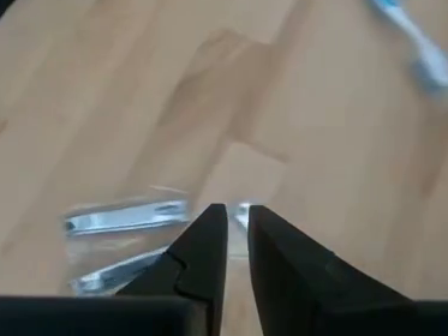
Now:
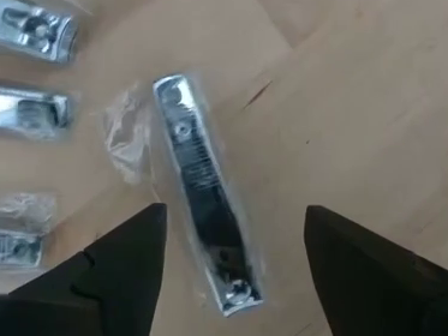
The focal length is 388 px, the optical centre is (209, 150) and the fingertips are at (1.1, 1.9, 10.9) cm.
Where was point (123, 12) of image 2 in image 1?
[201, 187]
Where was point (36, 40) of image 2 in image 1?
[174, 215]
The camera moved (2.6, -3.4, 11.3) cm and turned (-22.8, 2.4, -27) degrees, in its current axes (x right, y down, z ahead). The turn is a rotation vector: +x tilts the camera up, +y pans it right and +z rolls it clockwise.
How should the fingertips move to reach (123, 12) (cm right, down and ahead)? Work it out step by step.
Same point in image 1: (201, 187)
Lens distortion: small
With the camera's turn undone = (201, 187) rotated by (22.8, -2.4, 27) degrees = (205, 22)
Shift in x = 205 - 123 = 82 px
Pixels from centre = 205 - 209 = -4 px
Depth = (focal length * move right - pixels from centre * move ahead) / shift = (388 * 2.6 - (-4) * 11.3) / 82 = (1008.8 - (-45.2)) / 82 = 1054 / 82 = 12.9 cm
Right of the camera = (x - centre x) * depth / focal length = (123 - 209) * 12.9 / 388 = -2.9 cm
Down from the camera = (y - centre y) * depth / focal length = (12 - 150) * 12.9 / 388 = -4.6 cm
From the fingertips = (right, down, depth) - fingertips = (-2.9, -4.6, 12.9) - (1.1, 1.9, 10.9) = (-4.0, -6.5, 2.0) cm
Would closing now pinch that exact spot? no
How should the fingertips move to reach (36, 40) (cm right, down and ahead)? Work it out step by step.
Same point in image 1: (174, 215)
Lens distortion: small
With the camera's turn undone = (174, 215) rotated by (22.8, -2.4, 27) degrees = (167, 36)
Shift in x = 167 - 36 = 131 px
Pixels from centre = 167 - 209 = -42 px
Depth = (focal length * move right - pixels from centre * move ahead) / shift = (388 * 2.6 - (-42) * 11.3) / 131 = (1008.8 - (-474.6)) / 131 = 1483.4 / 131 = 11.3 cm
Right of the camera = (x - centre x) * depth / focal length = (36 - 209) * 11.3 / 388 = -5.0 cm
Down from the camera = (y - centre y) * depth / focal length = (40 - 150) * 11.3 / 388 = -3.2 cm
From the fingertips = (right, down, depth) - fingertips = (-5.0, -3.2, 11.3) - (1.1, 1.9, 10.9) = (-6.1, -5.1, 0.4) cm
Would closing now pinch that exact spot? no
